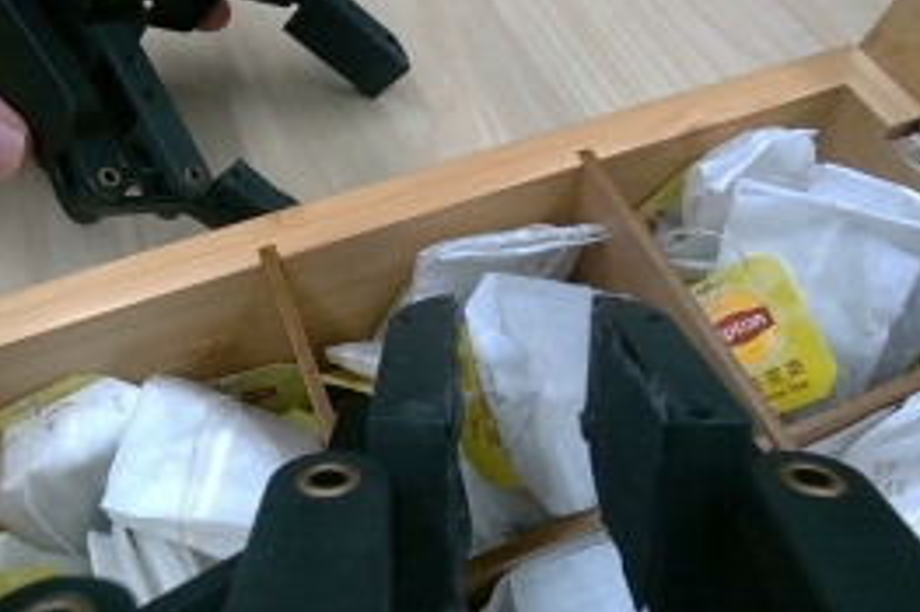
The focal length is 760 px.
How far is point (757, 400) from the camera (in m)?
0.122
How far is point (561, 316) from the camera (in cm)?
11.2
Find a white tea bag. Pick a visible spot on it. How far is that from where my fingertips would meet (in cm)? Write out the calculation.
Where the fingertips would meet: at (517, 351), depth ≈ 11.2 cm
White tea bag: at (54, 456), depth ≈ 14.6 cm
Forward = object depth - fingertip depth = 14.6 - 11.2 = 3.4 cm
Right of the fingertips ≈ -8.7 cm
Down from the fingertips ≈ 2.2 cm
Distance = √(forward² + right² + down²) = √(3.4² + (-8.7)² + 2.2²) = 9.6 cm
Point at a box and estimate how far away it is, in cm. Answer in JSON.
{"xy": [243, 299], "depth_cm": 15.3}
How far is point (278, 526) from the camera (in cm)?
6.3
